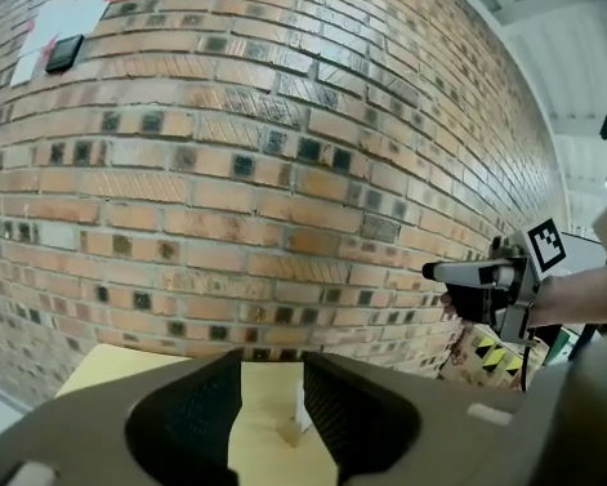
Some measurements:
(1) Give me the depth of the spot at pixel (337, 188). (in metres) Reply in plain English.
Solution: 0.416m, roughly.
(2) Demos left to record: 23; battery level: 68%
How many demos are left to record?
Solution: There are 23 demos left to record.
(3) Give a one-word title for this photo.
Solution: Gripper
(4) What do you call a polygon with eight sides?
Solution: An octagon
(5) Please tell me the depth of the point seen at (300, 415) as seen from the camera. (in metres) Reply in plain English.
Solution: I'd estimate 0.298m.
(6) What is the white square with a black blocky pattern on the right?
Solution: A printed fiducial marker
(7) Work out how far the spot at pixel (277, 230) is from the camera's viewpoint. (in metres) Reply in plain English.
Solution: Roughly 0.390m.
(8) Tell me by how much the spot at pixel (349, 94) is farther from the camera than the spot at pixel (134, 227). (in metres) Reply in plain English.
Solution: Around 0.092m, I think.
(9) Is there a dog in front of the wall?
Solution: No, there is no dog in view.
